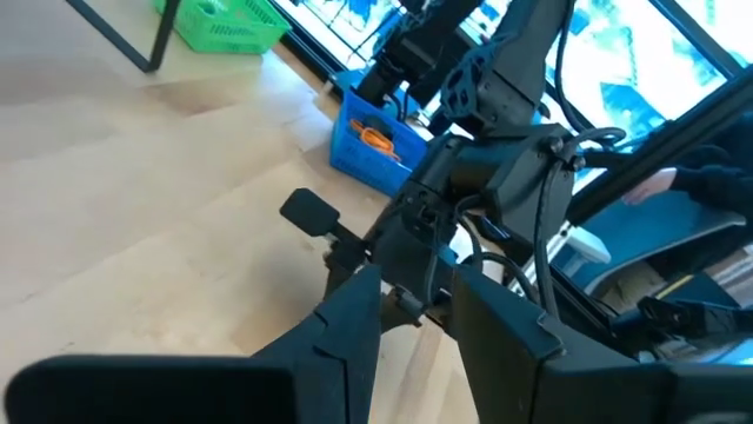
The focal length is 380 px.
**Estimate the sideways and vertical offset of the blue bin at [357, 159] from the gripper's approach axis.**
left by 4.0 cm, down by 4.1 cm

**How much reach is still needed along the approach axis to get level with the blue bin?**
approximately 37.6 cm

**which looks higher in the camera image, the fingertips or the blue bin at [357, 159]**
the blue bin at [357, 159]

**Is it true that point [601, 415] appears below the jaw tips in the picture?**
yes

